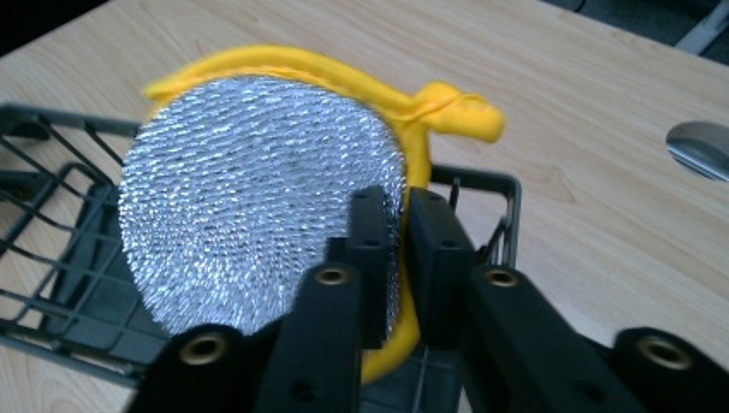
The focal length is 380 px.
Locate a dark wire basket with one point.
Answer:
(52, 258)

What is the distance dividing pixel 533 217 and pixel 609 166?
0.07m

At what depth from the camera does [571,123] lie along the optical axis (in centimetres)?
26.1

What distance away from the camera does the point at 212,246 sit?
103 millimetres

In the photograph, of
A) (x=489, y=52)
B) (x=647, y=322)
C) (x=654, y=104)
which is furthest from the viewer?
(x=489, y=52)

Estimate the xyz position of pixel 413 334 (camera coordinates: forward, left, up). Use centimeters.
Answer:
(9.6, -1.3, -3.3)

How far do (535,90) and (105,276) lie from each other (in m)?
0.31

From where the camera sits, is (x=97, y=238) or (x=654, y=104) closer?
(x=97, y=238)

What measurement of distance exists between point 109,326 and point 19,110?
11.5 centimetres

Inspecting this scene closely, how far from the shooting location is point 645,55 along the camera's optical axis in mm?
288

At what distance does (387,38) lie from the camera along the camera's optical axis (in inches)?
13.12

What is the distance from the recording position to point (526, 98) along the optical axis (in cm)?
27.8

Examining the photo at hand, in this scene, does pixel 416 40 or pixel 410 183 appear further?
pixel 416 40

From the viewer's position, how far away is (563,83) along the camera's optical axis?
28.2cm

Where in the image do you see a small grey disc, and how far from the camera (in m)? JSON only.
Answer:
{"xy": [257, 193], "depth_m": 0.098}

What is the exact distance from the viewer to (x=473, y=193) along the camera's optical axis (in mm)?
240

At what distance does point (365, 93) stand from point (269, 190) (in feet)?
0.11

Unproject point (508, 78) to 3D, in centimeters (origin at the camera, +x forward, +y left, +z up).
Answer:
(29.2, -11.3, 10.0)

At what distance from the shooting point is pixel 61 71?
0.36 meters
